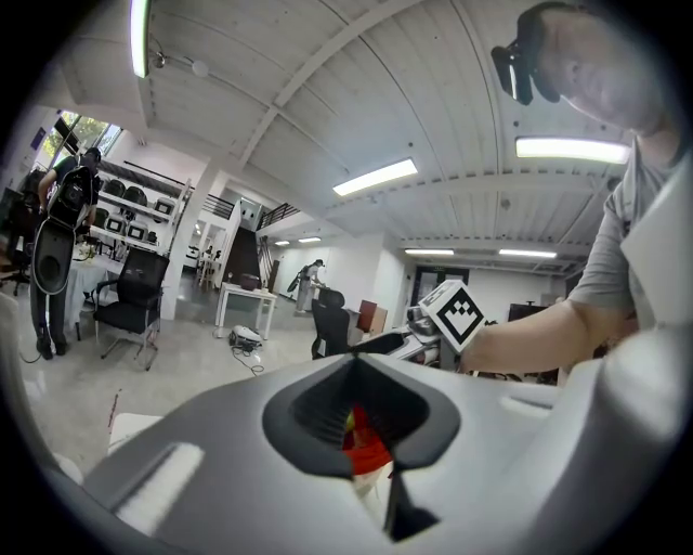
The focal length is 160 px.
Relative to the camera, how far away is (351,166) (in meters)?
2.174

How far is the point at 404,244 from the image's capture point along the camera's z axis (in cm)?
441.6

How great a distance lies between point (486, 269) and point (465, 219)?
2766 millimetres

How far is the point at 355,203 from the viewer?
3069 millimetres

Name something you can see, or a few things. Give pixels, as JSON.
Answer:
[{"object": "container", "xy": [369, 452]}]

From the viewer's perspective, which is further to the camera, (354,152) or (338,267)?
(338,267)

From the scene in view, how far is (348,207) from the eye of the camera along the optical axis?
10.432ft

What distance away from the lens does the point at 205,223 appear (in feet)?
19.251

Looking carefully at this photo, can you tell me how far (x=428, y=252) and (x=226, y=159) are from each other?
4482 millimetres

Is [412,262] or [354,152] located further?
[412,262]

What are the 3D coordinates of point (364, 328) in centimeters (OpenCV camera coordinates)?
(35.7, 126.6, 371.1)

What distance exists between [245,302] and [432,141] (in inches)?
155.87

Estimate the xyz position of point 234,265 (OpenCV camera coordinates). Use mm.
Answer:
(-4293, -381, 5365)

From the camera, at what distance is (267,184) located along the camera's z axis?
271.9 cm

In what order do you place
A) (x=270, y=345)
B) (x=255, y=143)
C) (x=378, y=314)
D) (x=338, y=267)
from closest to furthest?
(x=255, y=143), (x=270, y=345), (x=378, y=314), (x=338, y=267)

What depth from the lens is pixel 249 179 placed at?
8.148 feet

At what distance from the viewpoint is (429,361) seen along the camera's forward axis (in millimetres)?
184

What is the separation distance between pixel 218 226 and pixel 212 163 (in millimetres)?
5677
